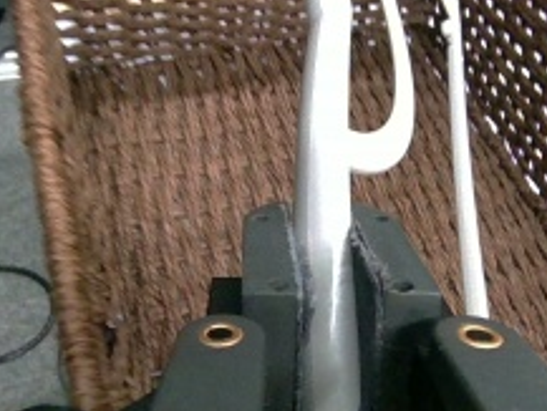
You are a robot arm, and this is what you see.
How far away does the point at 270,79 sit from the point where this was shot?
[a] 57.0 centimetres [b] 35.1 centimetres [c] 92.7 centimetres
b
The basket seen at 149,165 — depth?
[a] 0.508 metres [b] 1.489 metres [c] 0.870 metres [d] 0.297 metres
d
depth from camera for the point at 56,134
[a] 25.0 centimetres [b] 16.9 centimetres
b
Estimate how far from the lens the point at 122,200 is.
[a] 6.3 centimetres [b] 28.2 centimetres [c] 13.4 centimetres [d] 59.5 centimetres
b
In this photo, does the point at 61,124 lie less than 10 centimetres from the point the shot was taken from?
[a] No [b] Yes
a
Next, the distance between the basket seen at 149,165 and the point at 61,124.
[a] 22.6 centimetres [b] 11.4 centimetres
b
